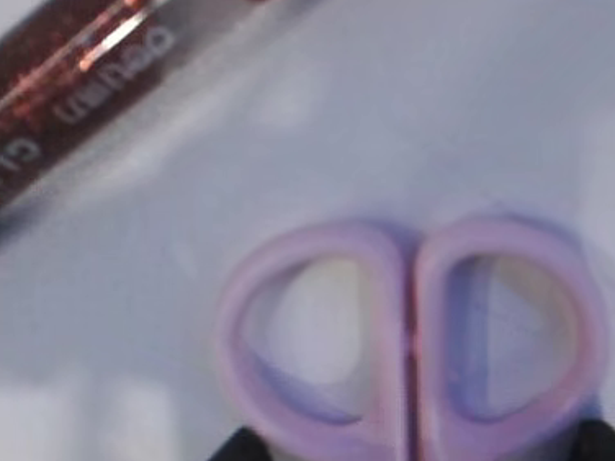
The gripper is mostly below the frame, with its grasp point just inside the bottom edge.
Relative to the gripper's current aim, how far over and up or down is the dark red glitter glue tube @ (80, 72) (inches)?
About 1.5 inches to the left and 2.2 inches up.
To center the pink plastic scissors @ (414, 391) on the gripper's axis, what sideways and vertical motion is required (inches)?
Shift it 0.0 inches to the left and 0.5 inches up.
